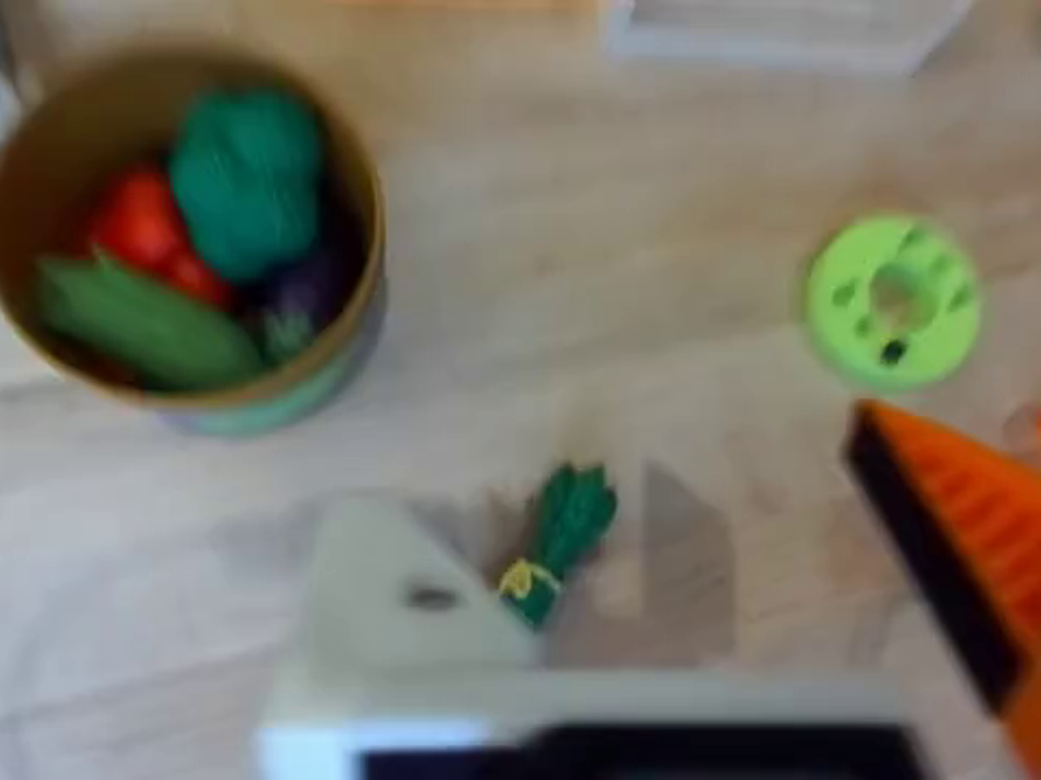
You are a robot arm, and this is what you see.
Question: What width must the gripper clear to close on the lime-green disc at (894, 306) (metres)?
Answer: around 0.091 metres

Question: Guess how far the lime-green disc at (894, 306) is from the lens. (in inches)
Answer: around 16.6 inches

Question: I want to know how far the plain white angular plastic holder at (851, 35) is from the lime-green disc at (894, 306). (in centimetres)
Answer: around 15.5 centimetres

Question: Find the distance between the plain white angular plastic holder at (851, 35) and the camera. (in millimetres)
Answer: around 439 millimetres

